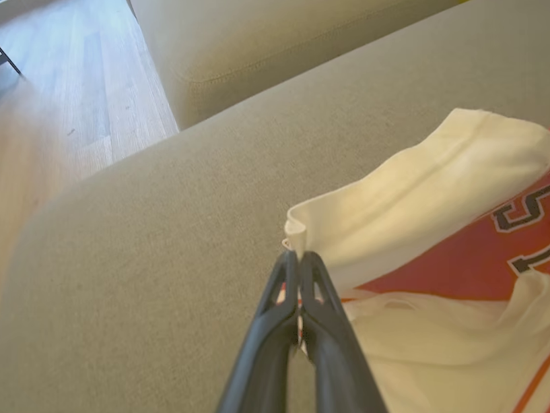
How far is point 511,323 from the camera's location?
6.56 inches

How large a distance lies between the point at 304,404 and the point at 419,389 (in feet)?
0.20

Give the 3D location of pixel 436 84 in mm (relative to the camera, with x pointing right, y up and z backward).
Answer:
(161, 122, -316)

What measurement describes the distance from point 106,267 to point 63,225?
0.10 metres

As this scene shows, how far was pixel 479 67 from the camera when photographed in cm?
31.8

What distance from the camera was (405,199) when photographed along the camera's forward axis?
13.2cm

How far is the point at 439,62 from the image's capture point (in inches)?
13.36

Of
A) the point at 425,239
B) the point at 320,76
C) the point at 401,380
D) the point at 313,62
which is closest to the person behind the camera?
the point at 425,239

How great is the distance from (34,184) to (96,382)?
111.7 cm

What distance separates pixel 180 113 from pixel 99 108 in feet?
3.00

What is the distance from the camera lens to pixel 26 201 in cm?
106.5

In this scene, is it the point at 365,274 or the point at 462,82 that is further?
the point at 462,82

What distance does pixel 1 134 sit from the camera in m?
1.40

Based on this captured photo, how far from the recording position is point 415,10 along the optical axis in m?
0.61

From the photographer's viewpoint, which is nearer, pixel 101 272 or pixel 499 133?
pixel 499 133

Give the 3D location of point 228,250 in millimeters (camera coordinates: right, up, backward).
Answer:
(-36, -34, -260)

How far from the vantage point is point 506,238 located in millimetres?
197

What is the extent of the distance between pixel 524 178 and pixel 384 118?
7.52 inches

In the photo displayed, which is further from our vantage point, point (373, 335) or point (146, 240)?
point (146, 240)

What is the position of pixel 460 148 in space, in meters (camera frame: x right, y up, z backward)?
(0.080, 0.025, -0.136)

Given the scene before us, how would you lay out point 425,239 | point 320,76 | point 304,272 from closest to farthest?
point 304,272, point 425,239, point 320,76

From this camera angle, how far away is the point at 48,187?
107.7 centimetres

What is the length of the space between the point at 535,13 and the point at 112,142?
1.18 meters
